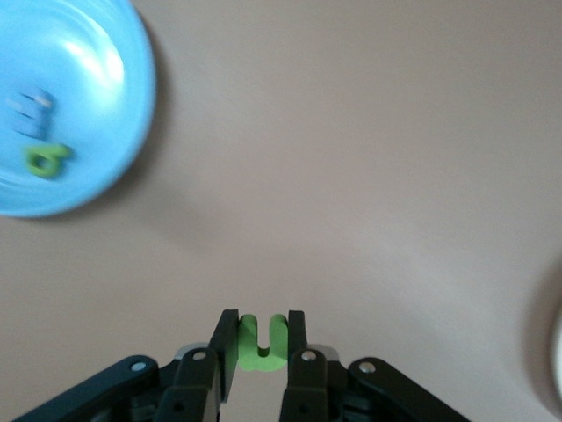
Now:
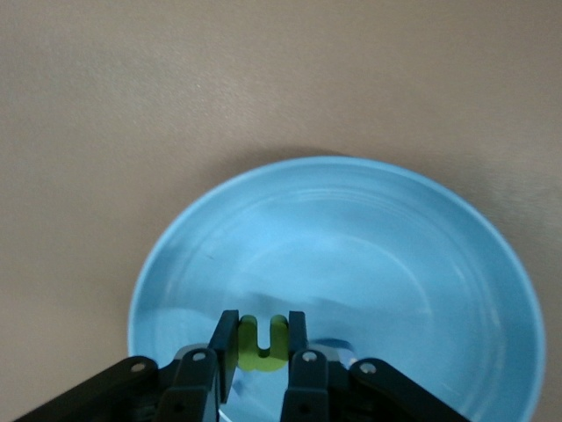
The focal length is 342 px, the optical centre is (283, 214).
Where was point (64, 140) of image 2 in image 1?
out of view
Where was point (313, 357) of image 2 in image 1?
on the gripper
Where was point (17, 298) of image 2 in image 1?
out of view
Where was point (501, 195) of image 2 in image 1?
[177, 35]
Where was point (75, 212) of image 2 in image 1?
out of view
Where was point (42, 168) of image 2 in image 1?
out of view
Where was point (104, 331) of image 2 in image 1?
out of view
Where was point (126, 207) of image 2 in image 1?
out of view
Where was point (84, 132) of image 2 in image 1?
out of view
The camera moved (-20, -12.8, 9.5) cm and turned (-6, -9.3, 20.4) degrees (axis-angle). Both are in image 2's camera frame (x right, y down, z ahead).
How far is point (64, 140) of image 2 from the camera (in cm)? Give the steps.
Same point in image 1: out of view, so can't triangulate
Estimated depth ≈ 18.1 cm
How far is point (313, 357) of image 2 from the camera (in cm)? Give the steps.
Same point in image 1: it moves with the camera, so can't triangulate
Estimated depth ≈ 11.7 cm
